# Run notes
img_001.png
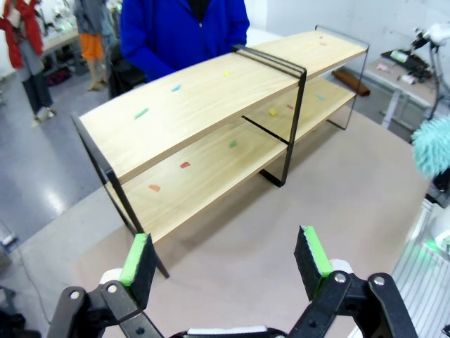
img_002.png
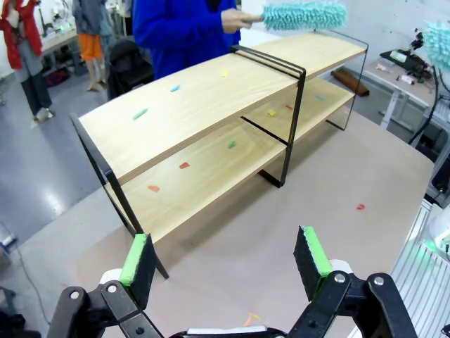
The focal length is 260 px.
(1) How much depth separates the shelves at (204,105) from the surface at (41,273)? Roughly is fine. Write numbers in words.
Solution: Ninety-one centimetres
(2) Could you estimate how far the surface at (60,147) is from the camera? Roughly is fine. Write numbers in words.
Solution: Two hundred nineteen centimetres
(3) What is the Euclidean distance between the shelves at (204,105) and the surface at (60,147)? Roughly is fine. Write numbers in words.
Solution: Two hundred forty-one centimetres
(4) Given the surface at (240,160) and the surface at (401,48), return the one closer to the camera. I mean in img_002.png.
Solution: The surface at (240,160)
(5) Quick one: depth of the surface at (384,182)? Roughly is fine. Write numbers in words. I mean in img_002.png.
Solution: Seventy-four centimetres
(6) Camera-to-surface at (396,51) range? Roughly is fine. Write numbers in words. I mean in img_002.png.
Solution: One hundred eighty-nine centimetres
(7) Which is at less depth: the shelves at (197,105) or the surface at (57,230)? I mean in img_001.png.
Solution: The shelves at (197,105)
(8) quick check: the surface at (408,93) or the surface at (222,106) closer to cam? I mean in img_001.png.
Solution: The surface at (222,106)
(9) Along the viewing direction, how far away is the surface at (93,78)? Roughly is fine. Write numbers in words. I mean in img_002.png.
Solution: Two hundred seventy-four centimetres
